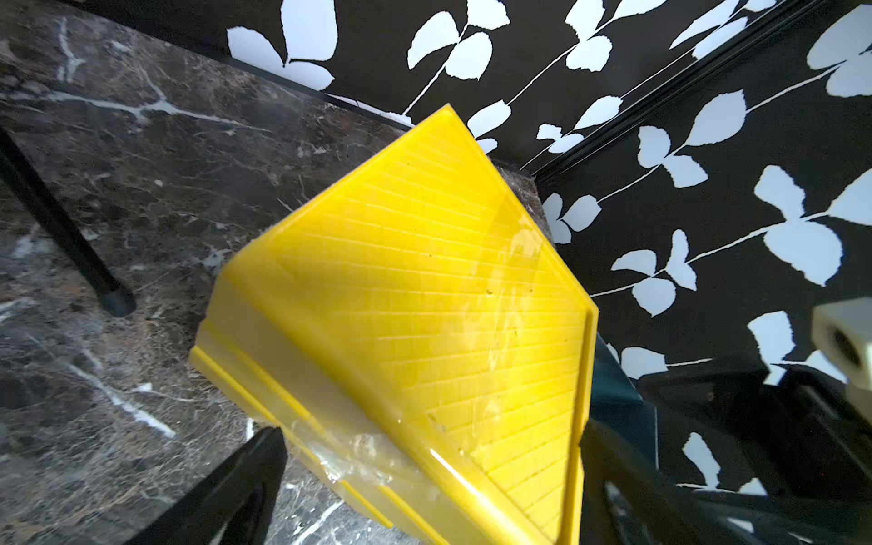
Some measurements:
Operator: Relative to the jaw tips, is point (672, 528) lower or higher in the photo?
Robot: Lower
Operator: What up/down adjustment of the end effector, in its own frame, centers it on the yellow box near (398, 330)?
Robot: 0.5 centimeters up
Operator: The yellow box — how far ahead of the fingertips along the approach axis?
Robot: Roughly 4.3 centimeters
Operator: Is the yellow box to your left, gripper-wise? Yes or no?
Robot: Yes
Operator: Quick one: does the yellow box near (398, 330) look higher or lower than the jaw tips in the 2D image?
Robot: Higher
